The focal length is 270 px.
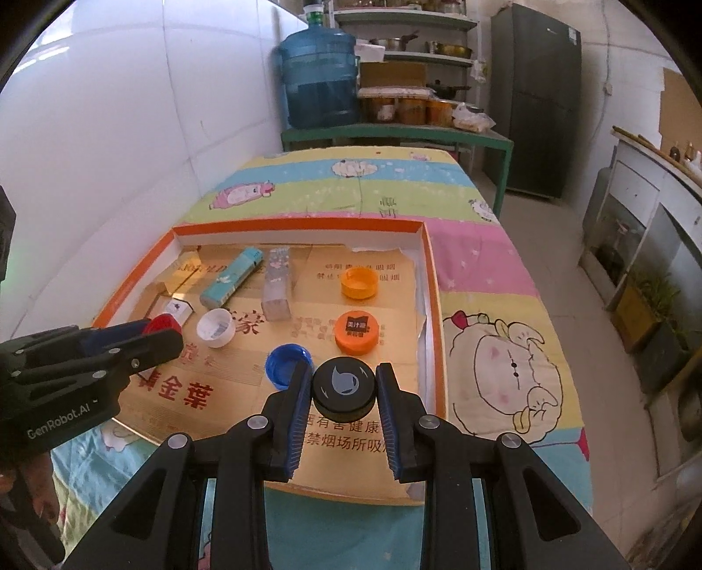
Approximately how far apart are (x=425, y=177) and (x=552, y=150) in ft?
5.875

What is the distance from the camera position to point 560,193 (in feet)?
4.876

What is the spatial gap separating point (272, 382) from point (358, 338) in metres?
0.062

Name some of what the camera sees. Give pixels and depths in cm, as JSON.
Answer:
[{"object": "black bottle cap", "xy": [345, 385], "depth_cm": 11.4}]

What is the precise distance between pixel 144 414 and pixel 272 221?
0.715 ft

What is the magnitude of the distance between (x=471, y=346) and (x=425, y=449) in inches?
5.26

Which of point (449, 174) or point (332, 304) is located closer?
point (332, 304)

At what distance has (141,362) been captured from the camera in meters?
0.112

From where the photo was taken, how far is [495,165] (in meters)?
1.643

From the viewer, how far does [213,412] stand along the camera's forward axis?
154mm

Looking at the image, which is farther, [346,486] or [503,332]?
[503,332]

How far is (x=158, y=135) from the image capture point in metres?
0.305

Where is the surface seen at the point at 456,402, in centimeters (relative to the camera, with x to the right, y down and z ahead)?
(7.0, 6.5, 15.3)

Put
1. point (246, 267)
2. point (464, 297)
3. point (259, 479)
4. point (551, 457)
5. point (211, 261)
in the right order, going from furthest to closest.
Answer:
point (211, 261), point (246, 267), point (464, 297), point (551, 457), point (259, 479)

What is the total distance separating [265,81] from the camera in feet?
2.001

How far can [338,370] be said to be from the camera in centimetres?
11.9

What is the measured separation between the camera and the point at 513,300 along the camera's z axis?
0.210m

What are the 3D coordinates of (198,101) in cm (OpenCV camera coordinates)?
(-29.7, -40.1, 37.4)
